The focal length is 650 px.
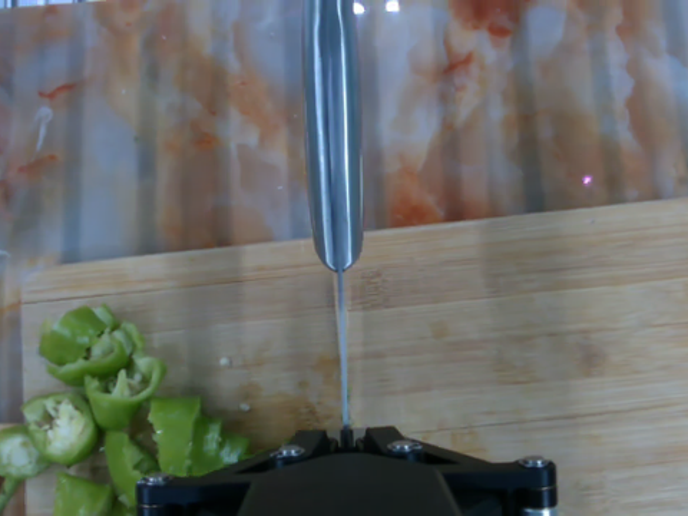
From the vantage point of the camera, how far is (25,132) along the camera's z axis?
35.8cm

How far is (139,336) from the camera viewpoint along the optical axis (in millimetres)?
300

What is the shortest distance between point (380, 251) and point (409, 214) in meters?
0.031

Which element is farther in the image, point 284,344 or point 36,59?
point 36,59

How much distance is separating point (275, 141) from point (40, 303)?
143 mm

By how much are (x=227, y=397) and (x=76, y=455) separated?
0.070 m

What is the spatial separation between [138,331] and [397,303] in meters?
0.122

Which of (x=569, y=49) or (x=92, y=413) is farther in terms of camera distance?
(x=569, y=49)

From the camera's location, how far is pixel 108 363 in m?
0.295

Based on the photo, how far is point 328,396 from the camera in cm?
30.3

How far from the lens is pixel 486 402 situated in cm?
29.6

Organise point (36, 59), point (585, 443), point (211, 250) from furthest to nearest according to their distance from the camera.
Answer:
point (36, 59) → point (211, 250) → point (585, 443)

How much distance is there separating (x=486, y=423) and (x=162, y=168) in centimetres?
21.1

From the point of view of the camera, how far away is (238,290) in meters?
0.316

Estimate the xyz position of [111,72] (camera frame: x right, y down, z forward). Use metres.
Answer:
(-0.128, -0.102, 0.361)

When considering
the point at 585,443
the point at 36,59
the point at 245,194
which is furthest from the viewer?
the point at 36,59

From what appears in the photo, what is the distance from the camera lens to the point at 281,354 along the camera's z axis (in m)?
0.308

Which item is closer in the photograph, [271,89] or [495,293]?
[495,293]

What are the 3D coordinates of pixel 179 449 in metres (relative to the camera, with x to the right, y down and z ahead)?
(-0.072, 0.084, 0.285)

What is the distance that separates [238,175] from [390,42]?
10.9 cm

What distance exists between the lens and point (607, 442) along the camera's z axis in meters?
0.288

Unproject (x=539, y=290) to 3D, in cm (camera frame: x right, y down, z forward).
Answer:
(9.2, 1.5, 30.4)

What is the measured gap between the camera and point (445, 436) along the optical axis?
0.967 ft
